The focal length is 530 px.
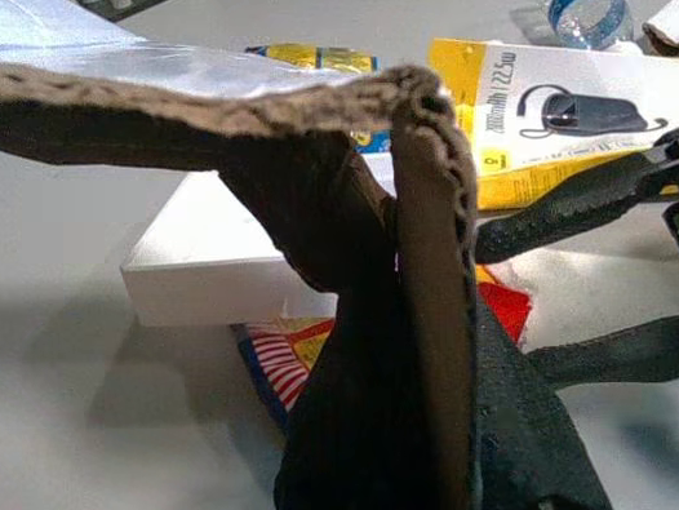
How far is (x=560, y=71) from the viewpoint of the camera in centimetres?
30.1

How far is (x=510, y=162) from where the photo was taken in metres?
0.28

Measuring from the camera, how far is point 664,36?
368mm

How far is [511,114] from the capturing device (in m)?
0.31

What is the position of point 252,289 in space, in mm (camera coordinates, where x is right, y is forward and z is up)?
(-36, 217, -14)

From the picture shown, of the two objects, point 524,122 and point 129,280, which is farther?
point 524,122

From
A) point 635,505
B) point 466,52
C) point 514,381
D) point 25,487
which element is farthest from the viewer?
point 466,52

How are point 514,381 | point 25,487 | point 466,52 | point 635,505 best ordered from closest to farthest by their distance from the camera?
point 514,381 → point 635,505 → point 25,487 → point 466,52

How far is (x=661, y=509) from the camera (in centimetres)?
17.1

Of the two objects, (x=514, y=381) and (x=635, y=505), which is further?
(x=635, y=505)

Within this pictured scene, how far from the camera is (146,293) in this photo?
8.96 inches

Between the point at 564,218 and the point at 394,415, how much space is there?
0.13 m

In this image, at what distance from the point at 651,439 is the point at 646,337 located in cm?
4.9

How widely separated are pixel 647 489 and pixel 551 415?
0.501 ft

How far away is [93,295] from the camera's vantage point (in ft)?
0.94

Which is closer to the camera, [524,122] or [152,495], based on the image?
[152,495]

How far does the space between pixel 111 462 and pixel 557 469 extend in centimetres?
20.7

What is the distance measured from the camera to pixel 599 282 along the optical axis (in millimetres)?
238

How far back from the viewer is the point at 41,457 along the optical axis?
223 mm

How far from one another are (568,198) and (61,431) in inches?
8.95

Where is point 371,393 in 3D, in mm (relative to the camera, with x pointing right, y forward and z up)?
(4, 65, -17)

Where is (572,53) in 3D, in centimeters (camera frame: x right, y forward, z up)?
(13.7, 29.6, 11.8)

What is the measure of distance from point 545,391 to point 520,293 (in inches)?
6.82
